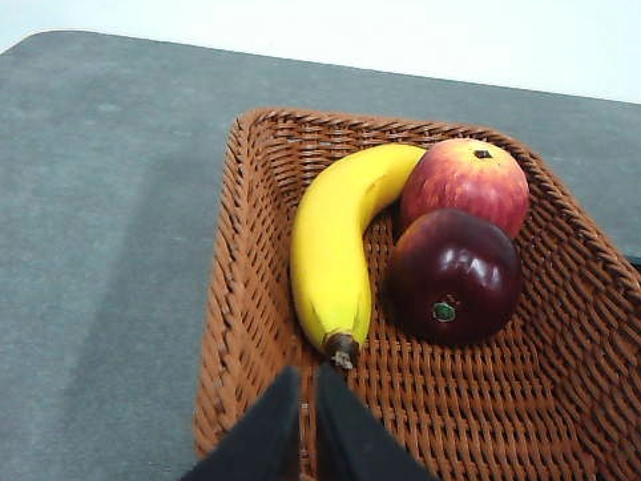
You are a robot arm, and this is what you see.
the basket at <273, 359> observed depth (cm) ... 25.6
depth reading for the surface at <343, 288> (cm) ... 26.8
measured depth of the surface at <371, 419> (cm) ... 9.8
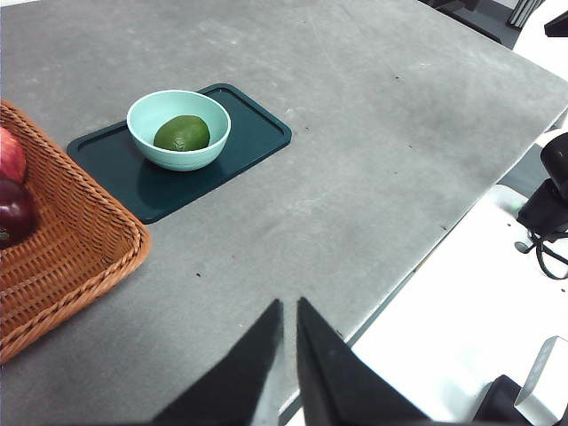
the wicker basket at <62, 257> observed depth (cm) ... 40.1
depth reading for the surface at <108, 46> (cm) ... 66.0
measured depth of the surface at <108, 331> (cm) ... 37.1
